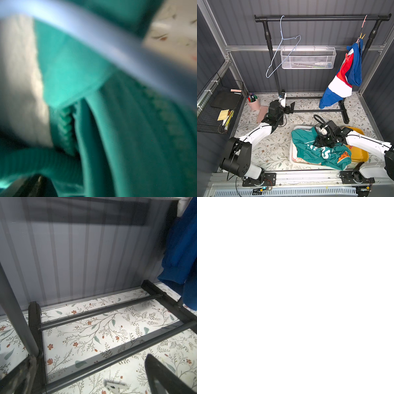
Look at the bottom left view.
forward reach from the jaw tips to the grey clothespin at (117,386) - 89 millimetres.
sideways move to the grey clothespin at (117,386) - Right 69 millimetres.
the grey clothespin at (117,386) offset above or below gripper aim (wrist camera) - Down 221 millimetres.
